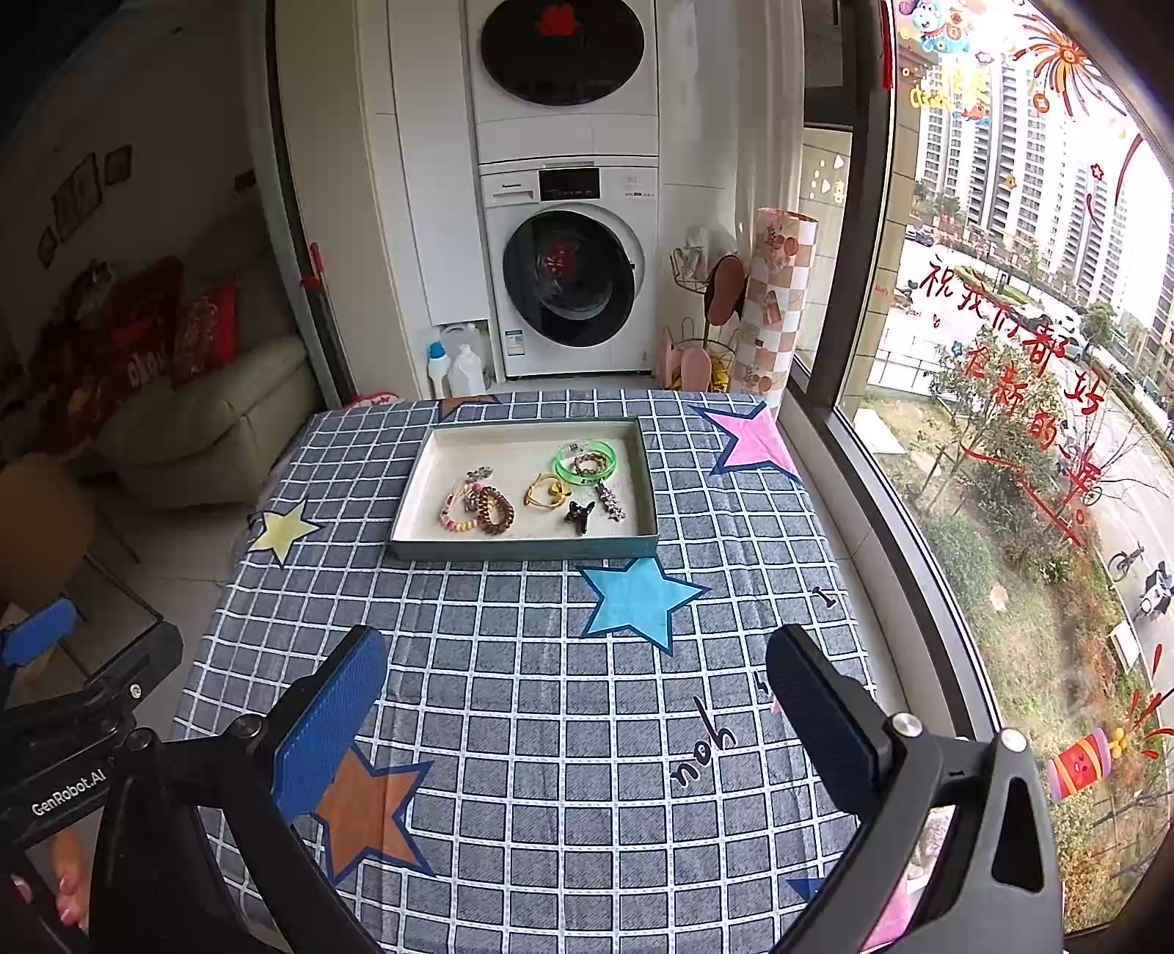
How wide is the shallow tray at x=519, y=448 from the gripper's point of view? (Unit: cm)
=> approximately 30.5 centimeters
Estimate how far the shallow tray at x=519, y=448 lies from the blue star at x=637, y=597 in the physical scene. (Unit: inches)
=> approximately 10.8 inches
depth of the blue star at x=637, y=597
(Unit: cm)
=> approximately 44.3 centimeters
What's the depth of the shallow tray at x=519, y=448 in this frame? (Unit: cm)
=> approximately 61.1 centimeters
